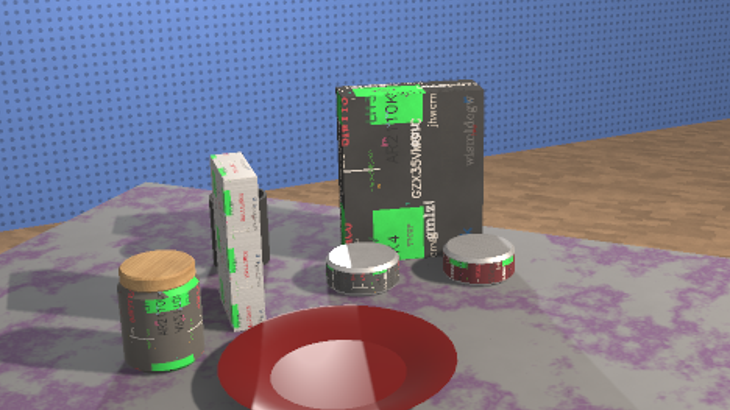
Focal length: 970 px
Say how far the box at (x=237, y=239) is from the can at (x=479, y=259). Roughly is fine. Approx. 284 millimetres
How far back is the can at (x=479, y=259) relative to pixel (x=411, y=387), as seen by the camera? Roughly is fine. Approx. 207 millimetres
Depth check: is the box at (x=237, y=239) in front of pixel (x=445, y=184) from the camera's point of view? (yes/no) Yes
So how far away from us is pixel (x=312, y=209) in this picture? Roughly is fine. Approx. 1379 millimetres
I'd like to know how much farther pixel (x=120, y=200) is than pixel (x=415, y=186) from where the camera is. Roughly is fine. Approx. 267 millimetres
how far away is pixel (x=284, y=320) from pixel (x=415, y=186)
Roughly is fine. Approx. 253 millimetres
Tell me how far into the scene pixel (x=284, y=320) sits, measured from the camera. Roughly is fine. Approx. 1020 millimetres
From where this photo was taken, how far away is pixel (x=131, y=328)? Roughly is fine. Approx. 944 millimetres
